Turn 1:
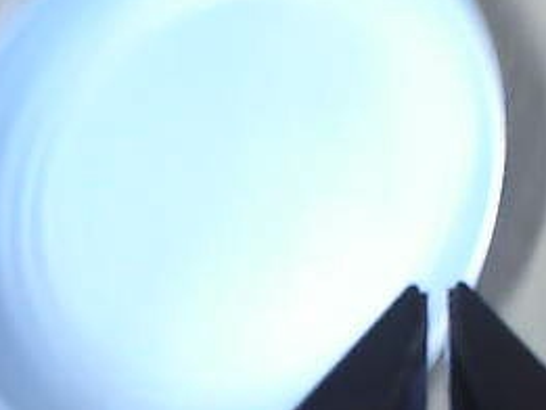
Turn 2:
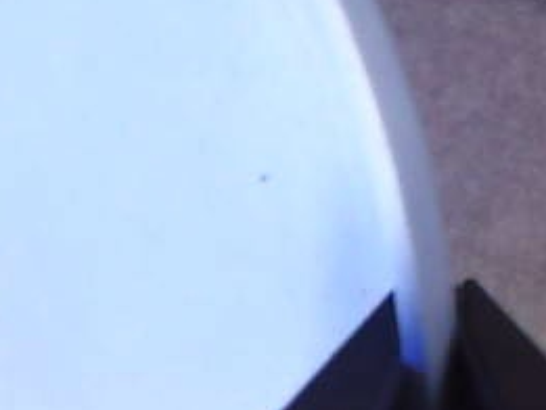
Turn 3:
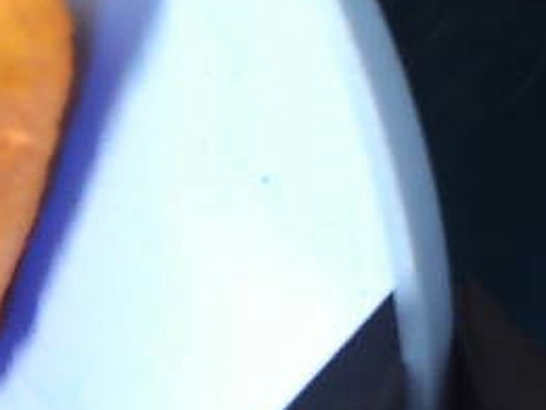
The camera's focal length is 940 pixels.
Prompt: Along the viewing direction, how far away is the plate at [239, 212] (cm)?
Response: 15.1

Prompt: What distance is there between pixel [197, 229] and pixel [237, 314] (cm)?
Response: 1.6

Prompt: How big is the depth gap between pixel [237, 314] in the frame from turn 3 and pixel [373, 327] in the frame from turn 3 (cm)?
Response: 5.0

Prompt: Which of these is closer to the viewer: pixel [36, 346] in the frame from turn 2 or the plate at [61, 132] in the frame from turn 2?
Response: plate at [61, 132] in the frame from turn 2

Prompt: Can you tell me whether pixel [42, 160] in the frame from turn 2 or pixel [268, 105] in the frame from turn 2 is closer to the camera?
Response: pixel [268, 105] in the frame from turn 2

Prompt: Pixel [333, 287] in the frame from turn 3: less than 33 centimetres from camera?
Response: Yep.

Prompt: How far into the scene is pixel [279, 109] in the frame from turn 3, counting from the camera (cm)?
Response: 13.6

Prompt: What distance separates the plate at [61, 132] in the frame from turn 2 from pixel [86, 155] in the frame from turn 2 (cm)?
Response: 0.7

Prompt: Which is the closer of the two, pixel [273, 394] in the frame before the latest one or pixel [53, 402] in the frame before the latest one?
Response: pixel [273, 394] in the frame before the latest one

